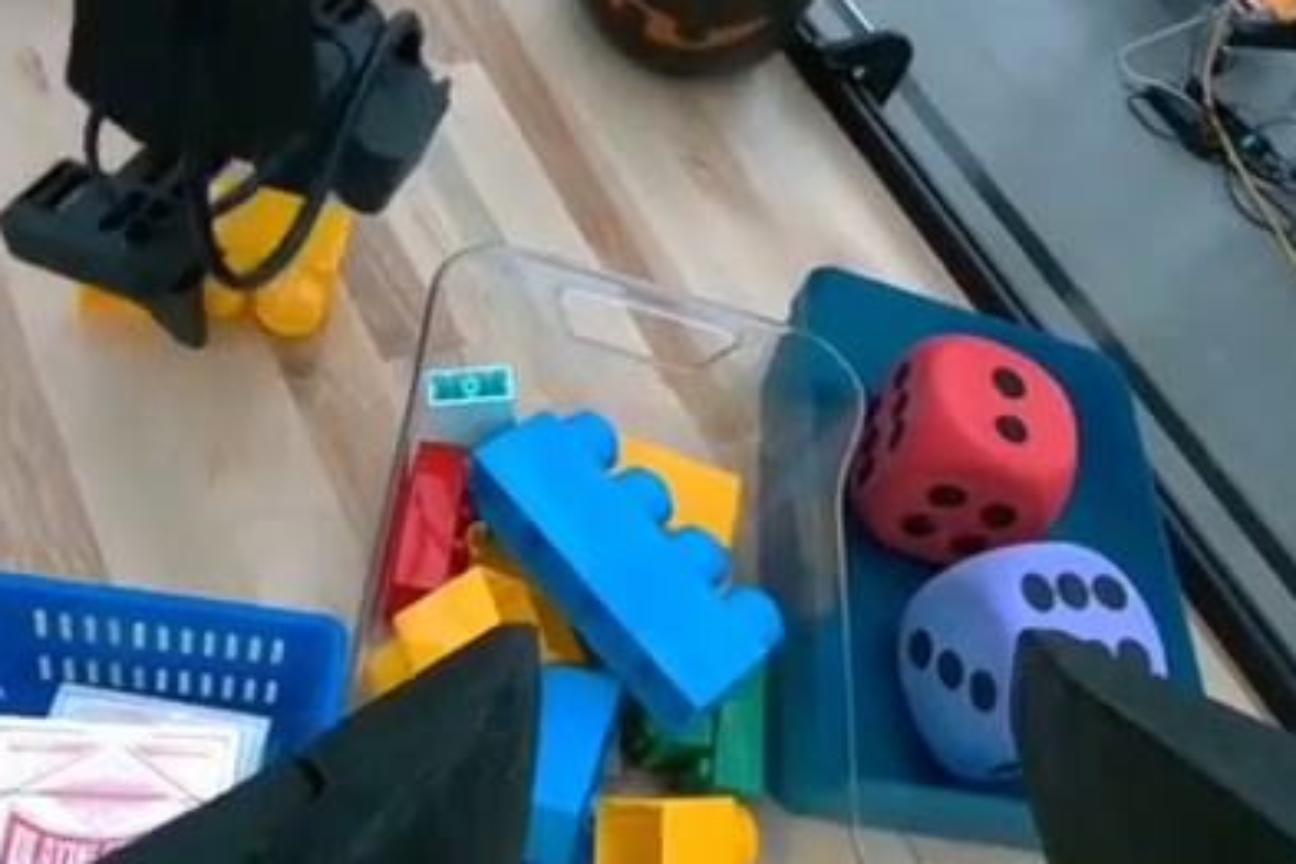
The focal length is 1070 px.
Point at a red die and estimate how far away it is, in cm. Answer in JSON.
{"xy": [961, 483], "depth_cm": 47.6}
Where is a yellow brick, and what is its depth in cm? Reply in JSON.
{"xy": [704, 486], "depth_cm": 46.0}
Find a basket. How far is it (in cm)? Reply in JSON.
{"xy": [37, 631], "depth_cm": 33.0}
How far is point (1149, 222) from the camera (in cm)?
267.5
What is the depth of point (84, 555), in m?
0.387
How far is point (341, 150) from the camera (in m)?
0.376
